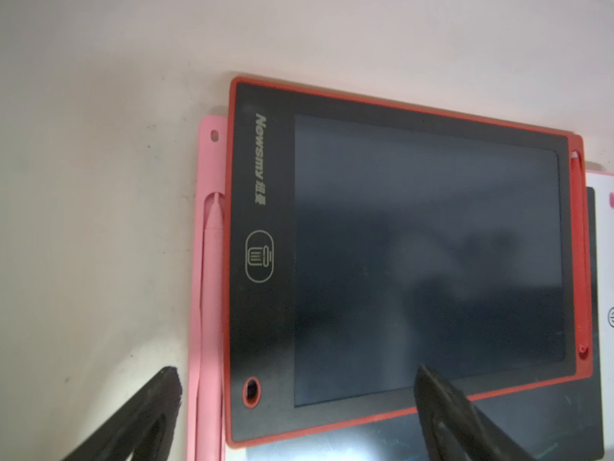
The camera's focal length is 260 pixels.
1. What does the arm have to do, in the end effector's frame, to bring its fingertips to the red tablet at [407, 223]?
right by 60 millimeters, then up by 32 millimeters, then forward by 56 millimeters
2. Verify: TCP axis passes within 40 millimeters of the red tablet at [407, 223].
no
